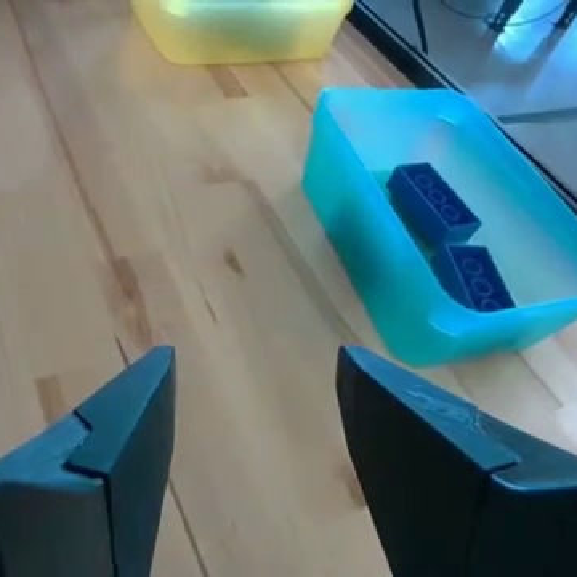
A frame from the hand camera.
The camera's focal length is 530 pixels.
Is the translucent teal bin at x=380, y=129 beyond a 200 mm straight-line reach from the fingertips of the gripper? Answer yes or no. Yes
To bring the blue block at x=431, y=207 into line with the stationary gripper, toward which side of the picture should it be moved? Left
